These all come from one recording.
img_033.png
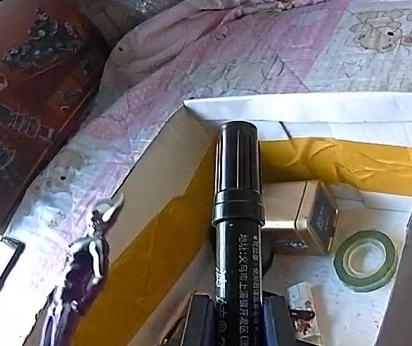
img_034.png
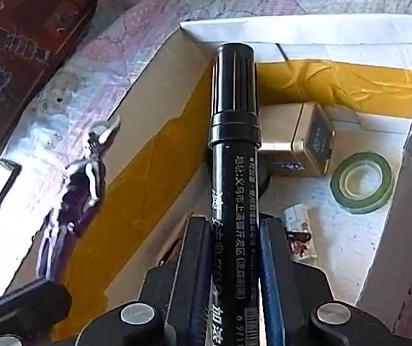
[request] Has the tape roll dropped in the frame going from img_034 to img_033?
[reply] yes
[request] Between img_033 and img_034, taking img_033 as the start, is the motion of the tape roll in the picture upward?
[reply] yes
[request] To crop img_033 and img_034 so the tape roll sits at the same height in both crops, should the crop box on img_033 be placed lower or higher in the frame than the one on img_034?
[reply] lower
